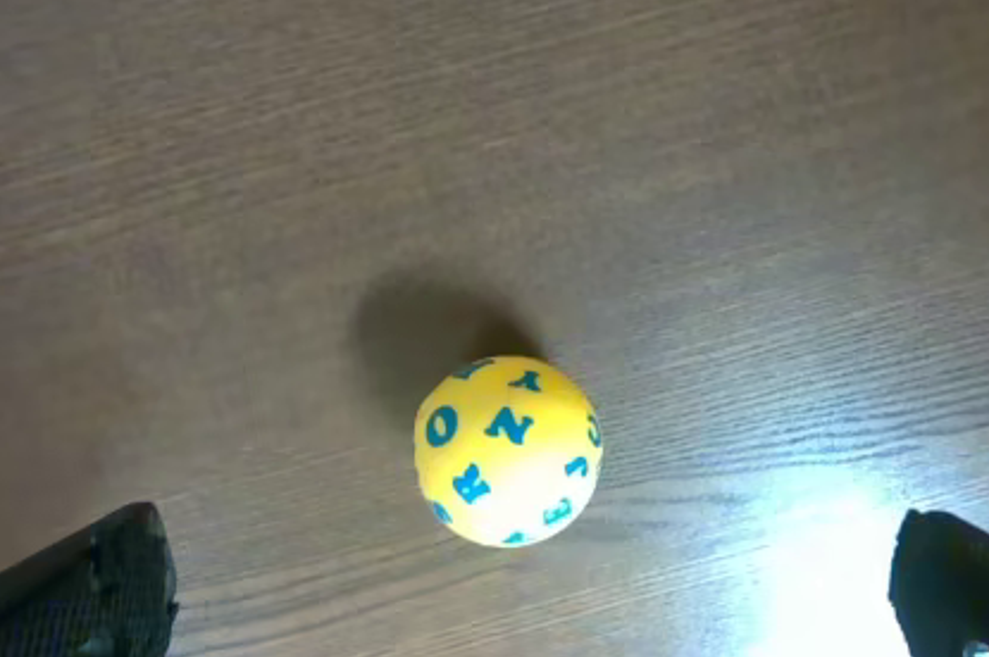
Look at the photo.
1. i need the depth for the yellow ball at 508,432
~247 mm.
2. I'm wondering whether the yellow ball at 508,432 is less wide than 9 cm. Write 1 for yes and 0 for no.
1
